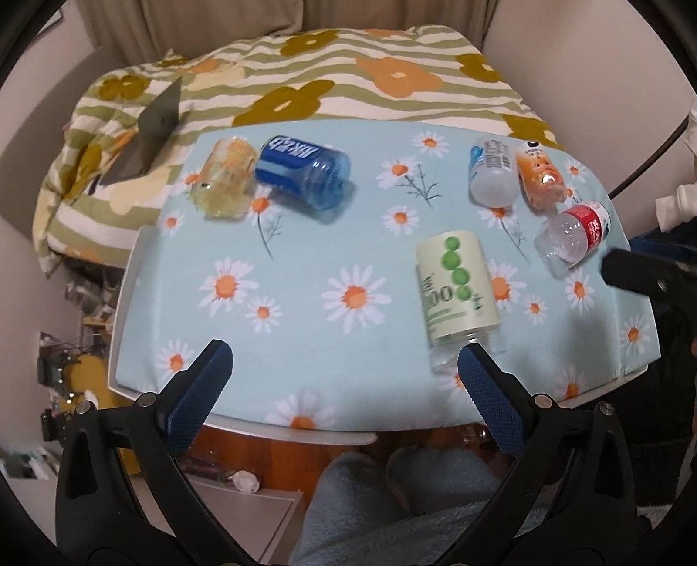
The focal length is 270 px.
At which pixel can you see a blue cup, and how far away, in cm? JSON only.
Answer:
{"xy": [305, 174], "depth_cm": 24.6}

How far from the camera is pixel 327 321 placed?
246 millimetres

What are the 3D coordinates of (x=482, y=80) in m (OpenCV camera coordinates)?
(0.495, -0.681, 0.714)

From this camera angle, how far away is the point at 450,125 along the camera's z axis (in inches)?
19.95

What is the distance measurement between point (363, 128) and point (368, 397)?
342 millimetres

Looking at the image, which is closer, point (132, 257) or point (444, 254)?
point (444, 254)

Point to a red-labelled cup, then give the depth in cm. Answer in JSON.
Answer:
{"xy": [575, 235], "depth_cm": 22.3}

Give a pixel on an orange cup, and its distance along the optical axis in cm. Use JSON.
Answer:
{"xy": [540, 179], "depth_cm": 25.6}

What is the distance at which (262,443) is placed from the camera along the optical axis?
81.0 centimetres

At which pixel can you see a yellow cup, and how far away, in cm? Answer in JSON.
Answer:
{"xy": [227, 183], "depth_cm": 25.7}

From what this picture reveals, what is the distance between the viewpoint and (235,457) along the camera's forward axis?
0.771 meters

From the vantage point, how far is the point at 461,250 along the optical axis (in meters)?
0.204

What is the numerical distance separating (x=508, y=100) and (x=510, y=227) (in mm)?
684

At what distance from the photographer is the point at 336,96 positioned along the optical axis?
625 mm

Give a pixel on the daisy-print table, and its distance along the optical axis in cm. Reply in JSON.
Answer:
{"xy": [305, 305], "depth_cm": 25.3}

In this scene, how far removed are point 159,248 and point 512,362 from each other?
0.420 metres

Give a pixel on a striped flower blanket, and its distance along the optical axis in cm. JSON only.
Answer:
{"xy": [349, 79], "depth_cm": 65.9}

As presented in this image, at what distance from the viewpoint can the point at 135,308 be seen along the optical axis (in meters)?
0.231

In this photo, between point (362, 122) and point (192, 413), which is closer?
point (192, 413)

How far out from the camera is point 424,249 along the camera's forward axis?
0.733 feet

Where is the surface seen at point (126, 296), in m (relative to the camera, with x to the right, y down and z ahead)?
(-0.245, 0.033, 0.225)

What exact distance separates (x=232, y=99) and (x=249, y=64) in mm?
272

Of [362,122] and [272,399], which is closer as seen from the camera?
[272,399]
